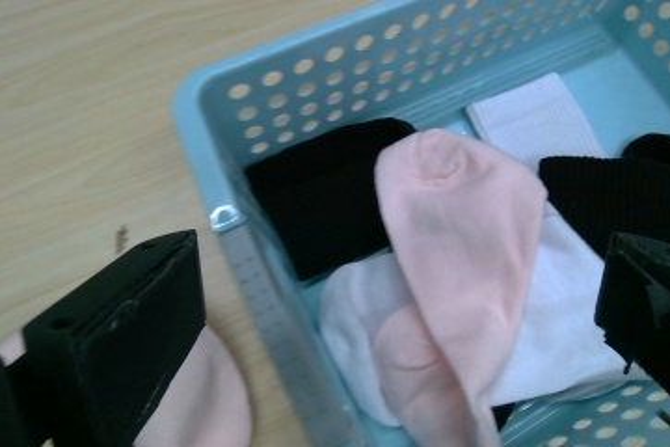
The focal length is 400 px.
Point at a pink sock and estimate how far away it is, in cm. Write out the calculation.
Position in the image: (460, 194)
Opposite edges: (417, 305), (535, 255)
Span in pixels = sqrt((535 - 417)**2 + (305 - 255)**2) = 128 px
Actual span ~ 5.9 cm
Distance from the camera = focal length * actual span / span in pixels = 400 * 5.9 / 128 = 18.4 cm
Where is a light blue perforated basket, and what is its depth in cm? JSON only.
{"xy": [410, 58], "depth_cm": 20.9}
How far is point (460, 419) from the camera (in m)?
0.180
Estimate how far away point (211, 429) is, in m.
0.195
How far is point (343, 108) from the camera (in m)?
0.220
